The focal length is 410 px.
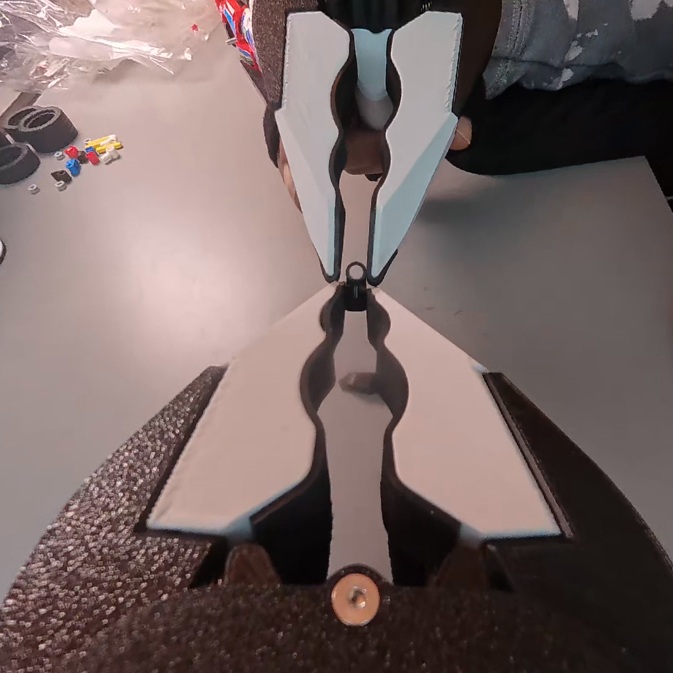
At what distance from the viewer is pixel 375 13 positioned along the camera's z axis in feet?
0.53

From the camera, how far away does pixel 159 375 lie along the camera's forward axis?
0.830 ft

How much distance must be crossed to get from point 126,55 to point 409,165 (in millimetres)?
471

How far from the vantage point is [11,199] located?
38.6 centimetres

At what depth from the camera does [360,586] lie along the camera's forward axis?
5.4 centimetres

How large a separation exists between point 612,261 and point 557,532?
22.7 centimetres

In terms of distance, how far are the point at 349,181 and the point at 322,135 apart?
6.82 inches

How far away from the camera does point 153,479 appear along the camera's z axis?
0.07 m

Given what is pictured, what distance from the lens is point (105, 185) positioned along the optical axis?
37.2 cm

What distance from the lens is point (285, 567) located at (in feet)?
0.60

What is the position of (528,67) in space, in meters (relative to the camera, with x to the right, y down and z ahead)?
(0.128, -0.178, 0.266)

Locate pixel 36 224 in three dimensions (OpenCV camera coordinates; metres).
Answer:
(-0.247, -0.092, 0.359)

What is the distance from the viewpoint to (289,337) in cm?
10.8

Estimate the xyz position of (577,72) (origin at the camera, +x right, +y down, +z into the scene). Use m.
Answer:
(0.165, -0.179, 0.270)

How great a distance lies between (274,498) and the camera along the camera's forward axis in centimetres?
6.9
